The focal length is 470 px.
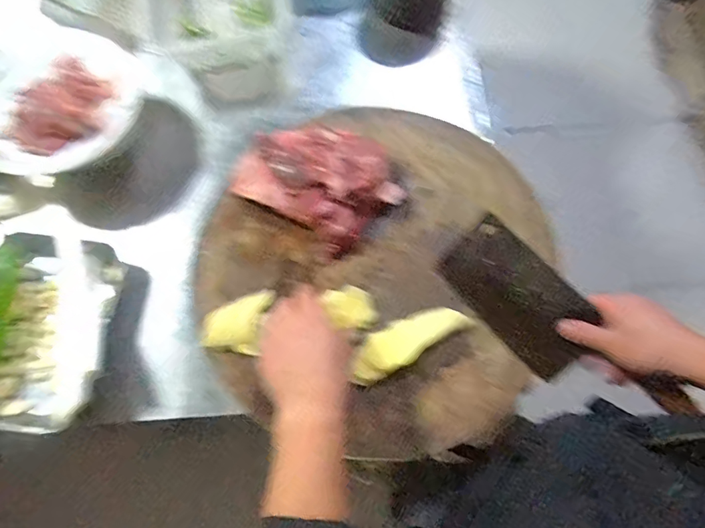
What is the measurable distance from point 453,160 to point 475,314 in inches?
8.19

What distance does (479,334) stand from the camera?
556mm

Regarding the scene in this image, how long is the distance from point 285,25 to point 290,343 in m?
0.59

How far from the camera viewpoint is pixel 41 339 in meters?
0.65

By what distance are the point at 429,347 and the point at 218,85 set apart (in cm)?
55.9

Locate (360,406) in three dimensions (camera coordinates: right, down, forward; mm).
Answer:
(9, 160, 529)

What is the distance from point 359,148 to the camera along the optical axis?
23.60 inches

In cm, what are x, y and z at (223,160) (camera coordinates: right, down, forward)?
(-20.5, -16.5, 74.6)

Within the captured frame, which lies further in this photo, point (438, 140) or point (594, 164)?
point (594, 164)

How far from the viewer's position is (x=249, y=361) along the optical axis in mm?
555

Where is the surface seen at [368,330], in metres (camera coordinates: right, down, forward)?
(0.019, 0.079, 0.561)

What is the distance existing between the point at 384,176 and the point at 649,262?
133.9 centimetres

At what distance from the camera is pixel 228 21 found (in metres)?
0.82

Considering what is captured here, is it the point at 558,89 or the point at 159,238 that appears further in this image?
the point at 558,89

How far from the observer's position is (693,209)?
150.2cm

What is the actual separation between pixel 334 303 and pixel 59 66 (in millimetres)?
535

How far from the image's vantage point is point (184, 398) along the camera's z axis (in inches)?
24.64

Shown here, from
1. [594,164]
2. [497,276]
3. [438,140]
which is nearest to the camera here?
[497,276]

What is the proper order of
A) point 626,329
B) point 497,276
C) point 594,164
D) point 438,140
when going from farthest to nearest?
point 594,164
point 438,140
point 497,276
point 626,329

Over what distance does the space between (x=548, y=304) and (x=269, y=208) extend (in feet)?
1.17

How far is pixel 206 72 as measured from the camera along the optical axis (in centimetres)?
79.1

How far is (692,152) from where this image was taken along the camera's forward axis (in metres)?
1.50

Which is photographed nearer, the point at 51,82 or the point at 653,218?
the point at 51,82
